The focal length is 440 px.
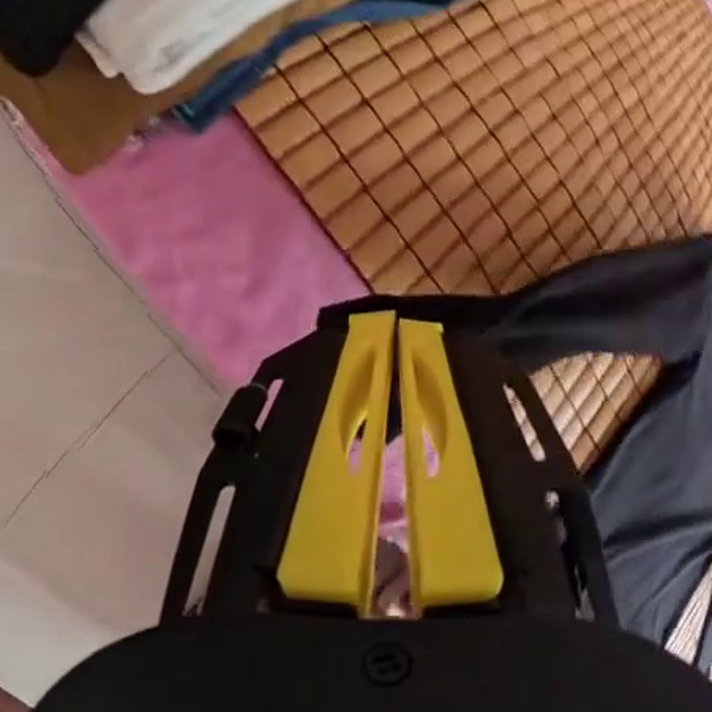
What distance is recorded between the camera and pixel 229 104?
0.885ft

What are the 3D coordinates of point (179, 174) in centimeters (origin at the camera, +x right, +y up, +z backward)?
(-12.6, 12.3, -28.3)

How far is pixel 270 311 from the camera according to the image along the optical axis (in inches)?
12.57

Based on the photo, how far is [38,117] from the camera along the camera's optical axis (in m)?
0.213

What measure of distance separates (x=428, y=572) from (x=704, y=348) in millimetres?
676

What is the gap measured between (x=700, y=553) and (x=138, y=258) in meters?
0.929

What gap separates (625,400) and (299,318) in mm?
397

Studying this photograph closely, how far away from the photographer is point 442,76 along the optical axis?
0.341 metres

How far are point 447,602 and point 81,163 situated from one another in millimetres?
307

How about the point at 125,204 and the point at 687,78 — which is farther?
the point at 687,78

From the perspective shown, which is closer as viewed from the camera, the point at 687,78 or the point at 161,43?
the point at 161,43

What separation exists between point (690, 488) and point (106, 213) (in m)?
0.807

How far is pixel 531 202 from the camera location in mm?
386

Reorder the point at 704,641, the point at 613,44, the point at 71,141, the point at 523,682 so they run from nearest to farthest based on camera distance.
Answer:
the point at 523,682
the point at 71,141
the point at 613,44
the point at 704,641

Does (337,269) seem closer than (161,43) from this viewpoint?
No

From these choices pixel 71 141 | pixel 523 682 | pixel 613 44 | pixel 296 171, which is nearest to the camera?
pixel 523 682

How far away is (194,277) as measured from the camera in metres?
0.302

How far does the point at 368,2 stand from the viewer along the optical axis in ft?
0.818

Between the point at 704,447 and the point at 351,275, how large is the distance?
0.630m

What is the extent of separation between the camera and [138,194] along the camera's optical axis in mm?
279

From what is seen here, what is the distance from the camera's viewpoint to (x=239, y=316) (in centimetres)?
31.3

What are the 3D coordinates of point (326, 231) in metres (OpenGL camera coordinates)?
(-0.023, 0.092, -0.321)

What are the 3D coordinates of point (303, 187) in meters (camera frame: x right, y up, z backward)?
(-0.040, 0.122, -0.309)
